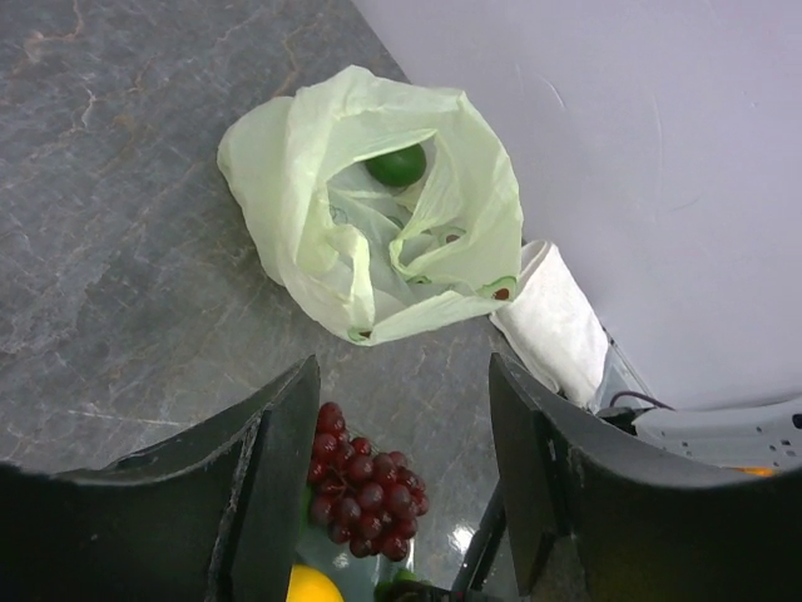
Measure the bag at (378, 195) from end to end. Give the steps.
Actual size ≈ 24.7 cm
Opposite edges: (327, 80), (437, 328)
Size in the image = sqrt((437 - 327)^2 + (328 - 80)^2) = 271 px
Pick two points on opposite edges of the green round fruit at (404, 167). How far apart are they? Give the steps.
Actual size ≈ 7.0 cm
Opposite edges: (374, 176), (425, 161)
Size in the image = sqrt((425 - 374)^2 + (176 - 161)^2) = 53 px
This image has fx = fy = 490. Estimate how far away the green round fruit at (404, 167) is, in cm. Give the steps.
Depth = focal length * actual size / size in the image = 490 * 7.0 / 53 = 64.7 cm
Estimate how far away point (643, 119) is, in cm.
71.7
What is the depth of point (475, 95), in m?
0.81
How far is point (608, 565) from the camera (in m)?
0.06
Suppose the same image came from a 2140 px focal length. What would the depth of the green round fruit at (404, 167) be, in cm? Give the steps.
Depth = focal length * actual size / size in the image = 2140 * 7.0 / 53 = 282.6 cm
